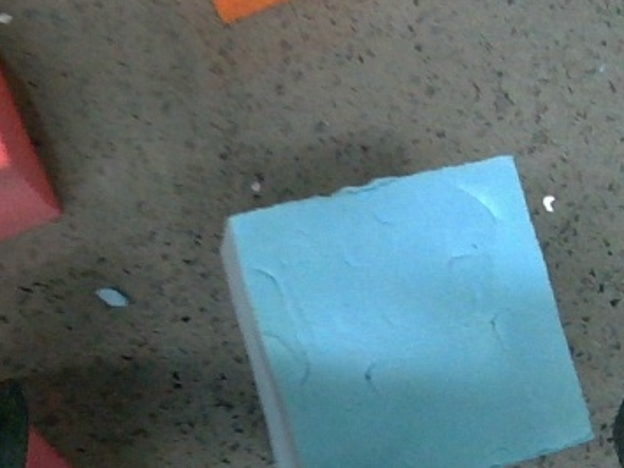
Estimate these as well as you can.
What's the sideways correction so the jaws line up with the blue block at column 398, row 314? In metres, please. 0.018 m to the right to line up with the blue block at column 398, row 314.
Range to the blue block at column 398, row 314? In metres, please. It's about 0.133 m away.
